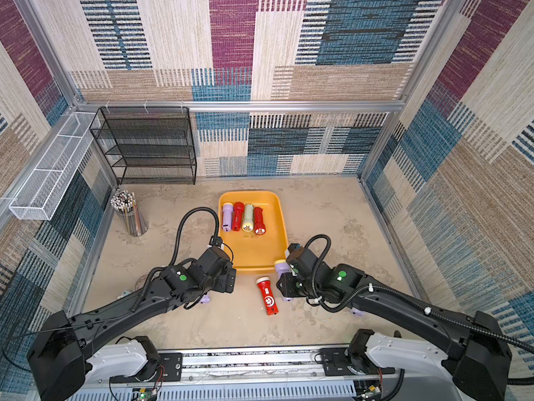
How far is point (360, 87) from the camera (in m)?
0.932
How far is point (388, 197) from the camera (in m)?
1.084
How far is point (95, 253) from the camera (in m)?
1.027
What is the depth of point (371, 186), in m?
1.206
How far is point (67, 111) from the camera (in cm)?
91.4
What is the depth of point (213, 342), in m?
0.794
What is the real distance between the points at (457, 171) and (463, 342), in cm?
53.9
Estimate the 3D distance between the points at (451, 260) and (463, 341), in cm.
46.7
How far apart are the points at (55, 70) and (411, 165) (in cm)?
125.2
